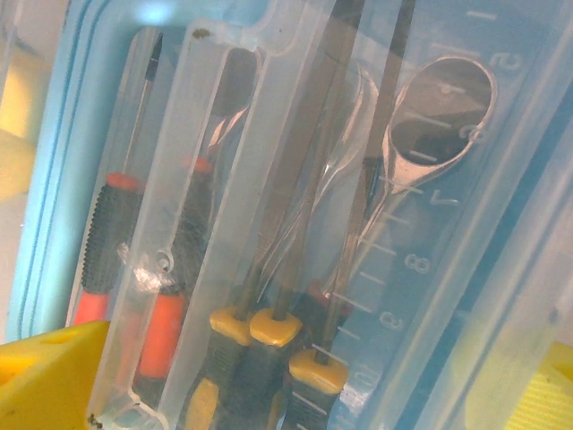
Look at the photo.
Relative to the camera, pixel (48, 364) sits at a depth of 68 mm.
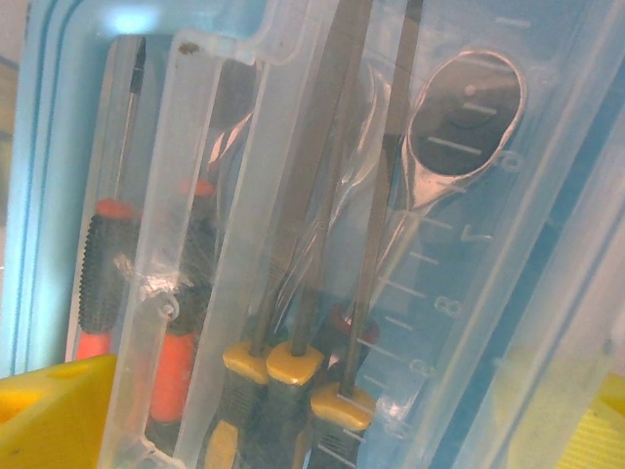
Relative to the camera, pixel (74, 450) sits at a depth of 71 mm.
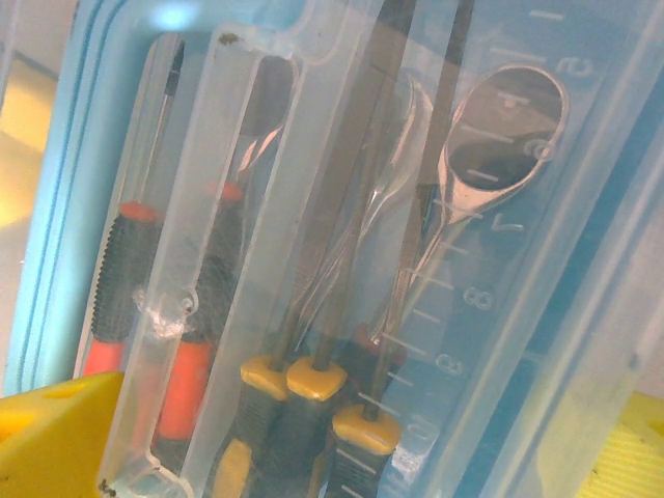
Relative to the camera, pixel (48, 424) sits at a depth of 67 mm.
